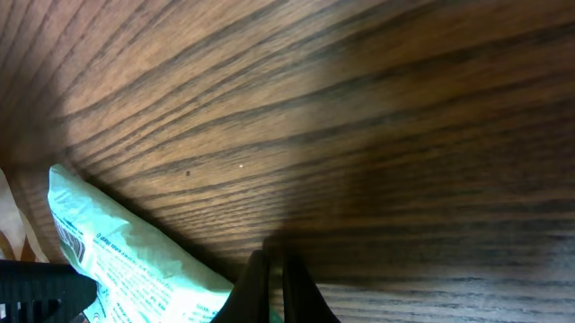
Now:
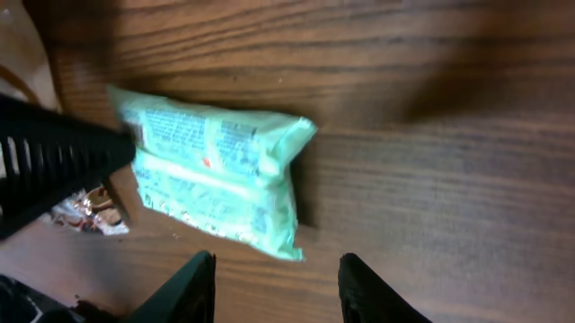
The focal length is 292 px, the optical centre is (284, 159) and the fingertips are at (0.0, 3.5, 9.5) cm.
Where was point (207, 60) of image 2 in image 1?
[153, 156]
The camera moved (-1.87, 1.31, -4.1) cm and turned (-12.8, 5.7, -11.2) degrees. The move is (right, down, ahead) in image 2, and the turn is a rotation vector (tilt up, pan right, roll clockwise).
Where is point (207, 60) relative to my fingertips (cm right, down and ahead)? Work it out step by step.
Match in image 1: (153, 156)
Lens distortion: small
Without the rotation = (153, 156) rotated by (12.8, -5.7, 11.2) degrees = (121, 57)
Shift in x = 121 - 207 = -86 px
Pixels from centre = 121 - 284 = -163 px
Depth = (focal length * move right - pixels from centre * move ahead) / shift = (292 * (-1.87) - (-163) * (-4.1)) / (-86) = (-546.04 - 668.3) / (-86) = -1214.34 / (-86) = 14.1 cm
Right of the camera = (x - centre x) * depth / focal length = (207 - 284) * 14.1 / 292 = -3.7 cm
Down from the camera = (y - centre y) * depth / focal length = (60 - 159) * 14.1 / 292 = -4.8 cm
From the fingertips = (right, down, depth) - fingertips = (-3.7, -4.8, 14.1) - (0.0, 3.5, 9.5) = (-3.7, -8.3, 4.6) cm
Between the fingers? no
